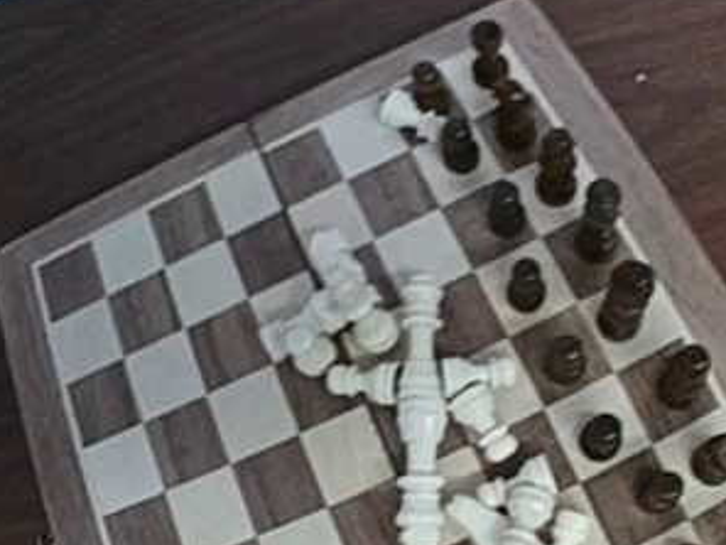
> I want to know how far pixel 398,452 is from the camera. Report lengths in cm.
about 30.5 cm
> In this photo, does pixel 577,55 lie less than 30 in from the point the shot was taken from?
yes
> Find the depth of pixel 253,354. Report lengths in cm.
about 33.1 cm
